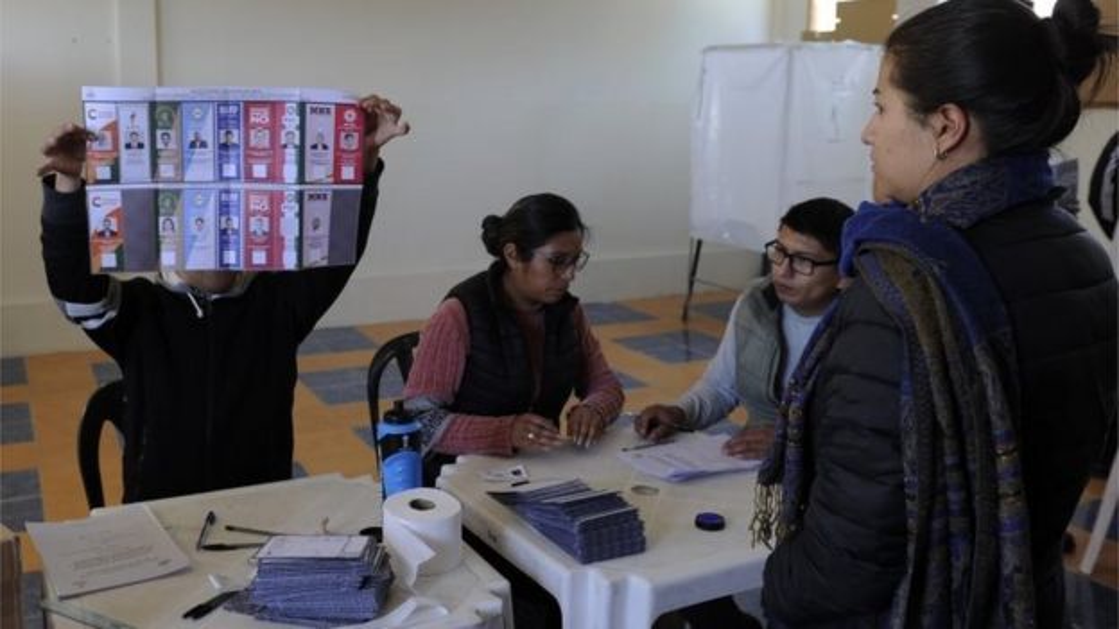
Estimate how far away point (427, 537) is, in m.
1.521
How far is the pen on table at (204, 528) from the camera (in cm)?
168.4
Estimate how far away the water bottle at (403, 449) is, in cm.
172.6
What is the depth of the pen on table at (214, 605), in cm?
141.9
